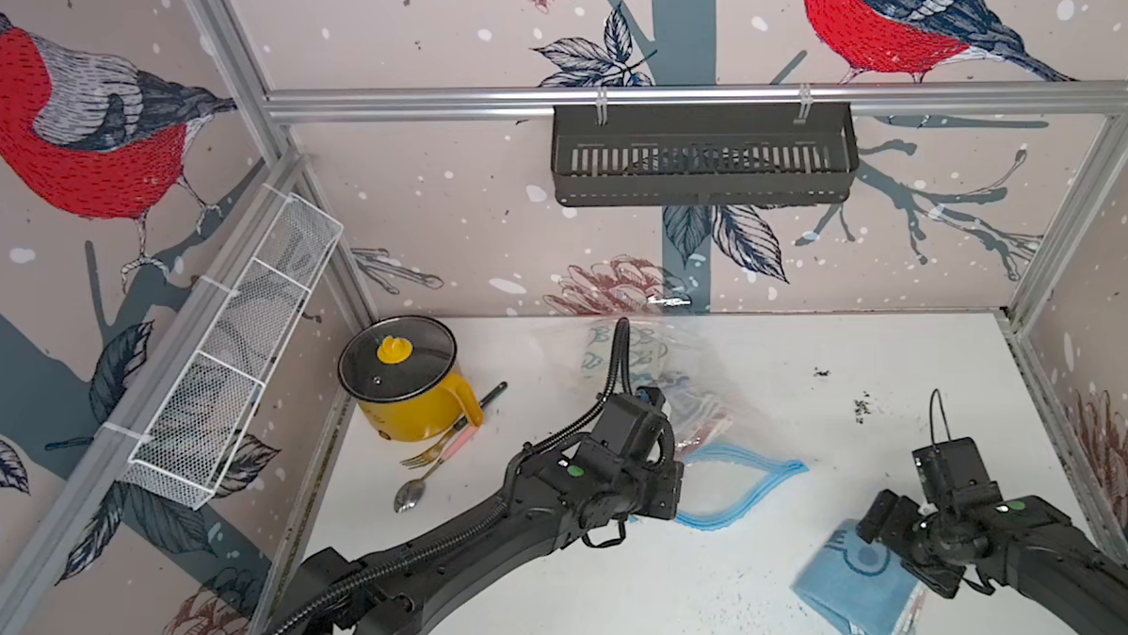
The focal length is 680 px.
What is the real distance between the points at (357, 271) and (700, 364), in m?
0.616
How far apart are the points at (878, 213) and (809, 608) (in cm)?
63.4
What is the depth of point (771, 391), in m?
1.161
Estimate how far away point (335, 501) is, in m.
1.001
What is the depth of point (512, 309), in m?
1.264
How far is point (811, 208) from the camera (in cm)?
111.1
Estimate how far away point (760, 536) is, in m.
0.981
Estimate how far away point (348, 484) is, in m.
1.024
